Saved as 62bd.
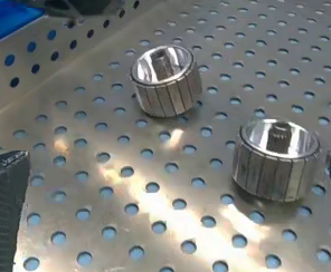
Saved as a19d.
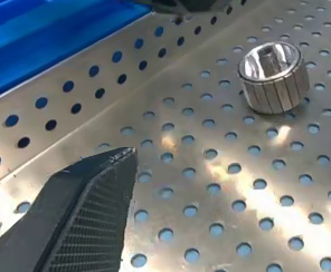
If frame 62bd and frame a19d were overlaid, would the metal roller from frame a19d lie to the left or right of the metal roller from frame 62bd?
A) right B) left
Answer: A)
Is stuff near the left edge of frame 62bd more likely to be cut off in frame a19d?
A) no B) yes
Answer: A)
